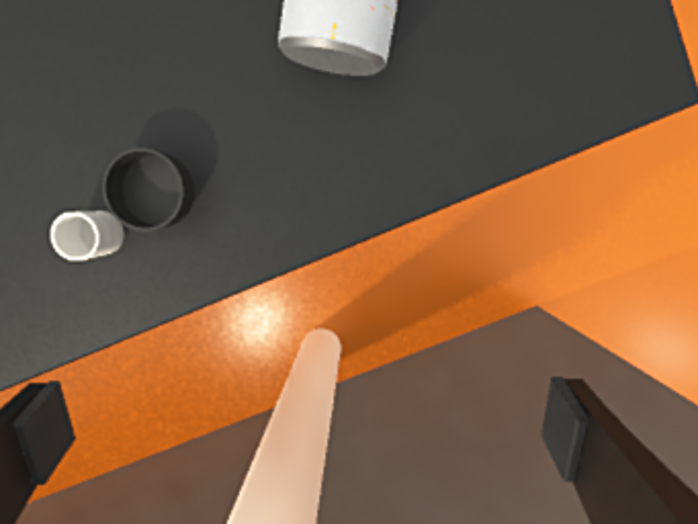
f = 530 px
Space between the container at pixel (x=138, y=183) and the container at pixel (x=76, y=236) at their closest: 10 millimeters
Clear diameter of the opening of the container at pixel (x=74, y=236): 31 millimeters
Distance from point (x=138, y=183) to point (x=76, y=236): 63 millimeters
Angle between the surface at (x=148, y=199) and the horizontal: 0°
